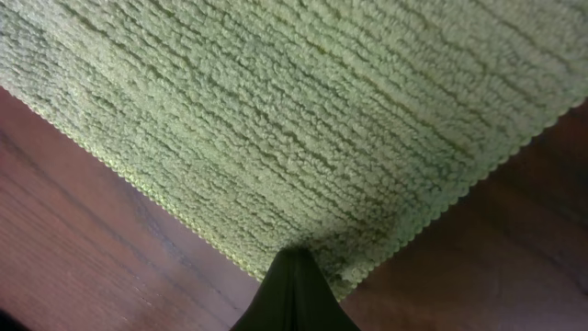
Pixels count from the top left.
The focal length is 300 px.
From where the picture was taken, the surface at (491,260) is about 7.7 centimeters away.
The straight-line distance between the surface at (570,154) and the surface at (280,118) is 6.4 centimeters.
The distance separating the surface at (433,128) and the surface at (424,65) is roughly 1.4 centimeters.
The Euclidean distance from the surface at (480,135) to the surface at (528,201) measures 2.0 centimeters.
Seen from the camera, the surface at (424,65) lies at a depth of 6.3 centimeters.
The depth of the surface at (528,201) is 6.8 centimeters.
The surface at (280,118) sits 7.6 centimeters from the camera.
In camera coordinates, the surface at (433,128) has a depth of 6.7 centimeters.
